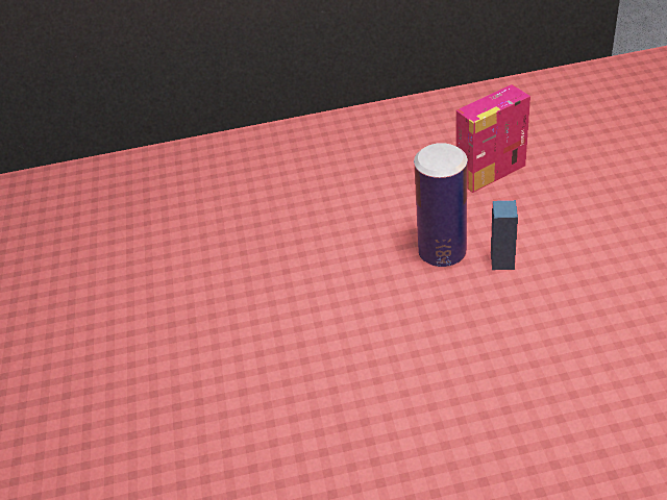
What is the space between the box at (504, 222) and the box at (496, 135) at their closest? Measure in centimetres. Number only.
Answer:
10.3
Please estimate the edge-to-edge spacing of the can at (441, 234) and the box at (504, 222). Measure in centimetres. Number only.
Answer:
2.6
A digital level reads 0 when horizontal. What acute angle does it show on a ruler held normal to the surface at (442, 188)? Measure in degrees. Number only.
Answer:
0
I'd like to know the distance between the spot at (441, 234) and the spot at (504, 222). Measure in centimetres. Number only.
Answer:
6.7
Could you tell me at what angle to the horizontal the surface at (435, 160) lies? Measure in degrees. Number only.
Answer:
0
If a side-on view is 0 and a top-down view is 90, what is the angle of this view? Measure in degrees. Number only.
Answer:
44
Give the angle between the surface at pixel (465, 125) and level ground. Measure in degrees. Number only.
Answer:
89
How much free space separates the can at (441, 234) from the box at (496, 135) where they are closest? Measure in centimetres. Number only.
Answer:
7.9
